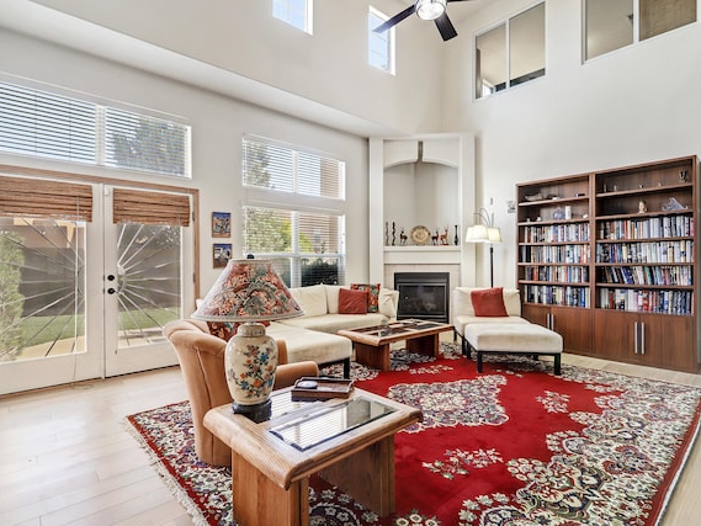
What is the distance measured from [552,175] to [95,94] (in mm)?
5814

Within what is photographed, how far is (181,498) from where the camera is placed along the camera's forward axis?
1.98 metres

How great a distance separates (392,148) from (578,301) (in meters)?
3.80

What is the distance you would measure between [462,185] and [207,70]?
4.22 m

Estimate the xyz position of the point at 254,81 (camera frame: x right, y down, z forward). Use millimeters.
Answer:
(-1147, -2162, 4631)

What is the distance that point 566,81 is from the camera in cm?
552

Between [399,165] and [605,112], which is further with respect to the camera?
[399,165]

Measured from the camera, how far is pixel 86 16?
3.43 meters

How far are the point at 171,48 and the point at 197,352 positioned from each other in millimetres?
3360

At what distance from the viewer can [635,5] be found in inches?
197

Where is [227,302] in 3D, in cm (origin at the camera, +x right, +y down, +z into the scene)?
(-53, 17, 168)

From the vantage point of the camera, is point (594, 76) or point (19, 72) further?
point (594, 76)

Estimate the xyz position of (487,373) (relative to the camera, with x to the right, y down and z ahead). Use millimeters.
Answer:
(1443, 1170, 4092)

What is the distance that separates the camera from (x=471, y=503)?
1.92 meters

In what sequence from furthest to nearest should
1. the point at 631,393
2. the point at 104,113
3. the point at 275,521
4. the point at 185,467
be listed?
the point at 104,113 > the point at 631,393 > the point at 185,467 > the point at 275,521

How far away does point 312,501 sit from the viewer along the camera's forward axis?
1934mm

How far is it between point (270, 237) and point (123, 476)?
3692 mm

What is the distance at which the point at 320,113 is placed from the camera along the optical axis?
18.6 feet

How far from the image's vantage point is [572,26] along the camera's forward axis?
5483 millimetres

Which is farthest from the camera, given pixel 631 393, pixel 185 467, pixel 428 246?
pixel 428 246

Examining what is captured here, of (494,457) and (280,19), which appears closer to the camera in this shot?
(494,457)

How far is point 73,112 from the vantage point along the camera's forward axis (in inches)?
154

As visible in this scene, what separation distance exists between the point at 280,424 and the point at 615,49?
20.4 feet
